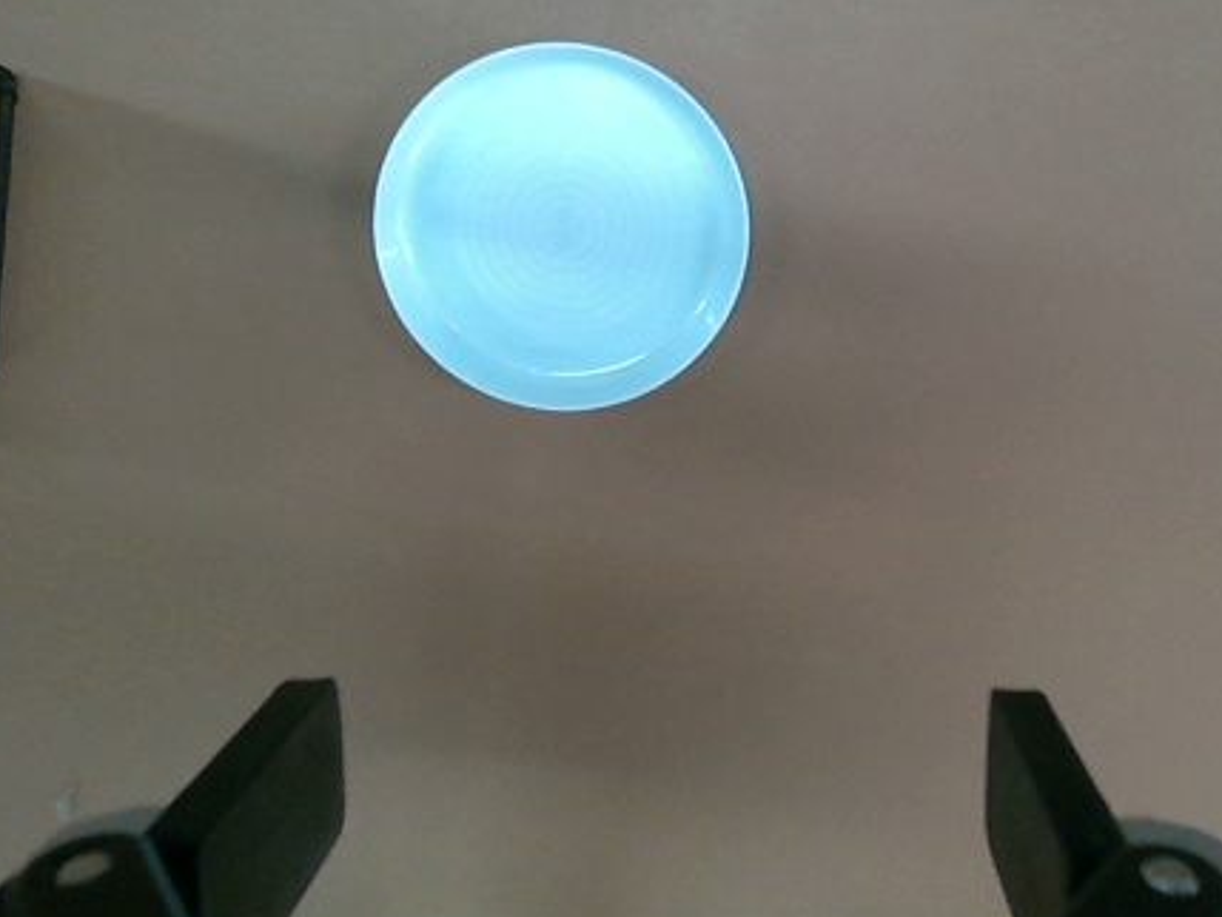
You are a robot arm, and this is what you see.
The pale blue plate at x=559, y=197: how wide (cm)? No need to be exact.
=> roughly 19 centimetres
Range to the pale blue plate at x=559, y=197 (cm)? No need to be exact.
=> roughly 56 centimetres
